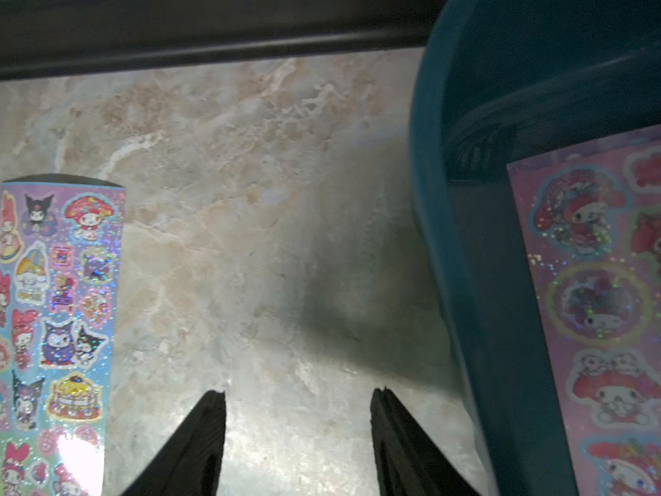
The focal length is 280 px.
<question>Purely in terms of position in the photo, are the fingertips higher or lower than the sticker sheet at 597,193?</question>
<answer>lower</answer>
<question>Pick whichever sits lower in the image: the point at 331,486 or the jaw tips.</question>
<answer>the point at 331,486</answer>
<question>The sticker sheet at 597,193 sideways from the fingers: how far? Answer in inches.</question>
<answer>right by 4.4</answer>
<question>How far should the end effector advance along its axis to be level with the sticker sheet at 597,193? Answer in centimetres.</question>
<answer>3.8</answer>
